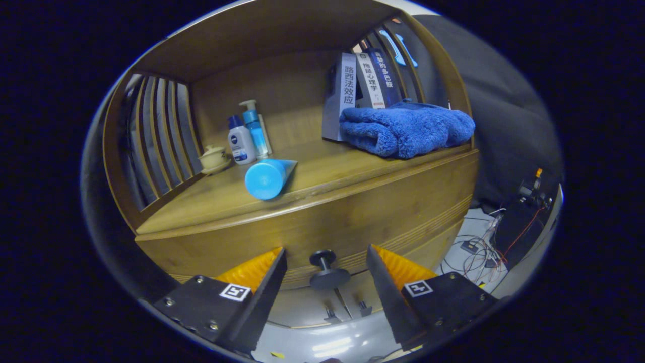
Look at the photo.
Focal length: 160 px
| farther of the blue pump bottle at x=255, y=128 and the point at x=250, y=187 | the blue pump bottle at x=255, y=128 |
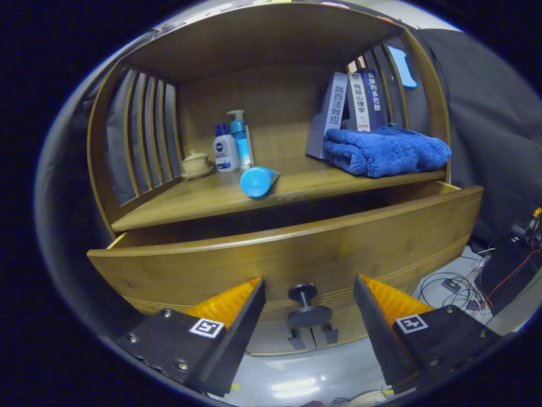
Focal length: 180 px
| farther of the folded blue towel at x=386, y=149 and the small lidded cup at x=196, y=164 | the small lidded cup |
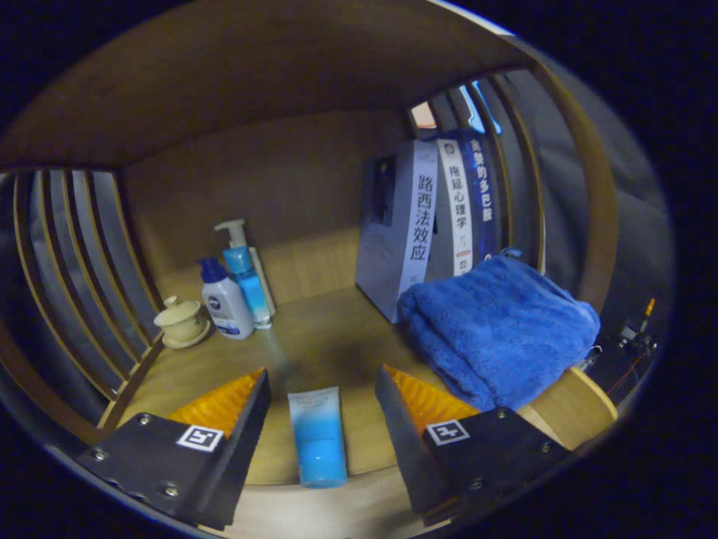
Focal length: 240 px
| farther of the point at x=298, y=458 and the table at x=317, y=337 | the table at x=317, y=337 |
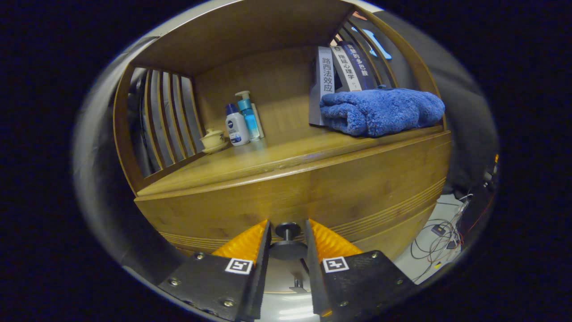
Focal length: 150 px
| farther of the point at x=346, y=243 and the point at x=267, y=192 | the point at x=267, y=192 |
